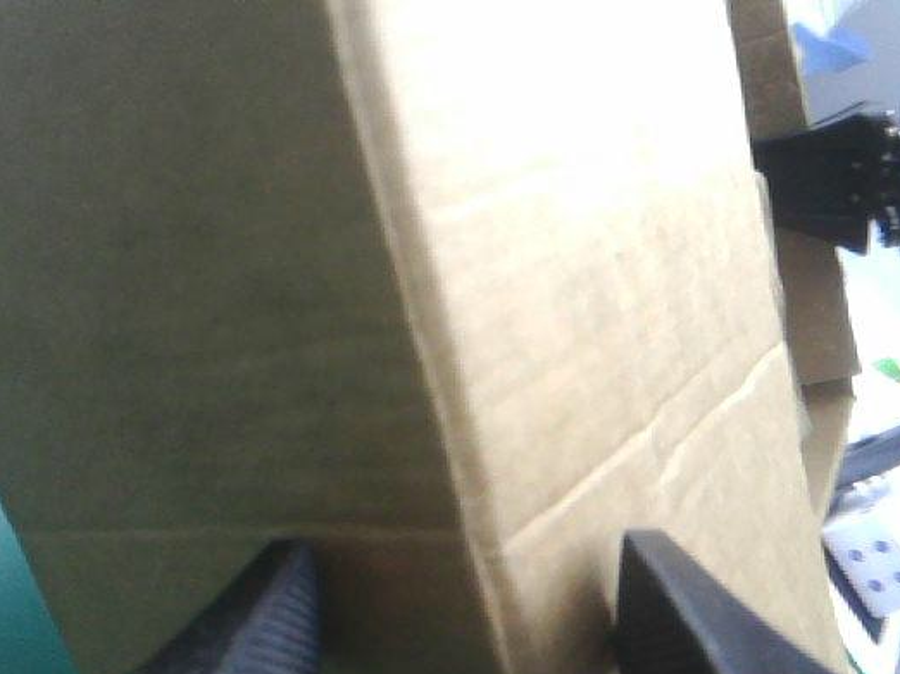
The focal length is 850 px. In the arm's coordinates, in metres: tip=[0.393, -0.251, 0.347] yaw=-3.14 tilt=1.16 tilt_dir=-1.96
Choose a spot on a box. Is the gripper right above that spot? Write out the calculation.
Box: at (393, 283)
Going straight down, the gripper lands at: (470, 594)
Offset right in the image ≈ -0.035 m
Offset up in the image ≈ 0.019 m
Image right, in the arm's axes = (cos(yaw), sin(yaw)) = (cos(-3.14), sin(-3.14)) = (-1.000, -0.002)
Image up, in the arm's axes = (-sin(yaw), cos(yaw)) = (0.002, -1.000)
Move = offset right · image right + offset up · image up = -0.035 · (-1.000, -0.002) + 0.019 · (0.002, -1.000) = (0.035, -0.019) m
Goal = tip + move = (0.393, -0.251) + (0.035, -0.019) = (0.428, -0.270) m
Length of the move = √(0.035² + (-0.019)²) = 0.040 m
Lined up (within 0.02 m)? 0.040 ≥ 0.02, so no
